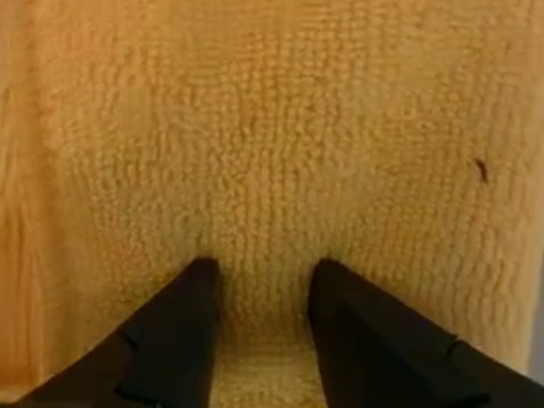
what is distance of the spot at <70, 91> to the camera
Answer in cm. 9.2 centimetres or so.
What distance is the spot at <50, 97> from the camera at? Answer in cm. Depth: 9.2 centimetres.
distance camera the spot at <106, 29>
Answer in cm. Approximately 9.1 centimetres.
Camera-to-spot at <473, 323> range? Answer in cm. Roughly 10.0 centimetres.
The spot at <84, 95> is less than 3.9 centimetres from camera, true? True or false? False
